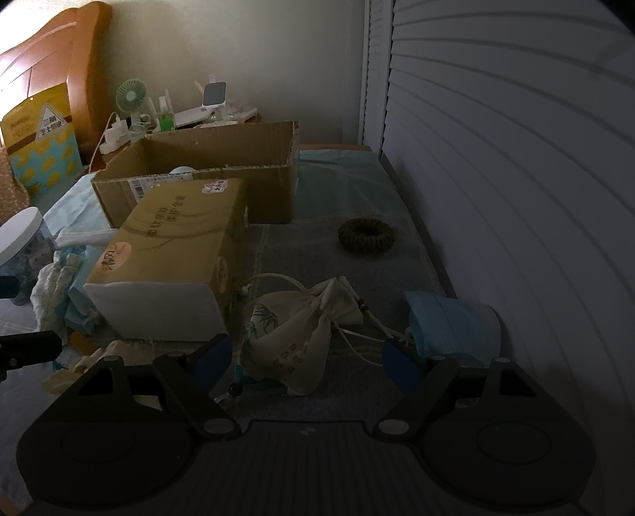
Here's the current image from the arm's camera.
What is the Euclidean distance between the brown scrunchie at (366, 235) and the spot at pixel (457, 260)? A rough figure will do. Best guess: 81 millimetres.
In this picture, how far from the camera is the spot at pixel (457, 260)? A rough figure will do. Looks like 228 millimetres.
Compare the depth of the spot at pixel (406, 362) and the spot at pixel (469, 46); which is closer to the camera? It's the spot at pixel (406, 362).
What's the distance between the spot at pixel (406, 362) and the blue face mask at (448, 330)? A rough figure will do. It's about 66 millimetres.
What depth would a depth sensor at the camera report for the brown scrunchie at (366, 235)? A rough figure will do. I'd estimate 246 millimetres.
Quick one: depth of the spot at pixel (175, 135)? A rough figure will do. Roughly 340 millimetres from the viewpoint.
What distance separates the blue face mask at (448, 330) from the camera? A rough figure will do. Roughly 149 millimetres from the viewpoint.
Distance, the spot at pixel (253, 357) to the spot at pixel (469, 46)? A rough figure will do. Somewhere around 270 millimetres.
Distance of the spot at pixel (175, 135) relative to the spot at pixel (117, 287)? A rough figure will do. About 277 millimetres apart.
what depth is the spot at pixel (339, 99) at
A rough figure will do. About 838 millimetres.
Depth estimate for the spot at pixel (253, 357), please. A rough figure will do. It's roughly 150 millimetres from the lens.
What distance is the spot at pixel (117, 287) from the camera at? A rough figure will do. Close to 153 millimetres.
